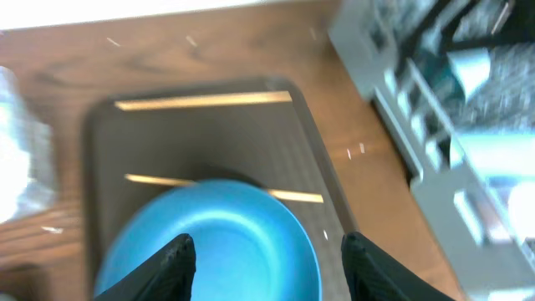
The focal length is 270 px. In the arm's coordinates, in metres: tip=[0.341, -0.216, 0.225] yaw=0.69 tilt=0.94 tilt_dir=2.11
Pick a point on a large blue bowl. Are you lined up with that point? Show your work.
Large blue bowl: pixel (257, 260)
Spot straight below the gripper: (223, 273)
Offset right in the image ~ 0.036 m
Offset up in the image ~ 0.016 m
Image right, in the arm's axes = (cos(yaw), sin(yaw)) = (cos(0.69), sin(0.69)) = (0.771, 0.637)
Image up, in the arm's axes = (-sin(yaw), cos(yaw)) = (-0.637, 0.771)
Move = offset right * image right + offset up * image up = 0.036 * (0.771, 0.637) + 0.016 * (-0.637, 0.771) = (0.018, 0.035) m
Goal = tip + move = (0.341, -0.216) + (0.018, 0.035) = (0.359, -0.181) m
Distance to move = sqrt(0.018**2 + 0.035**2) = 0.039 m
Lined up (within 0.02 m)? 0.039 >= 0.02, so no
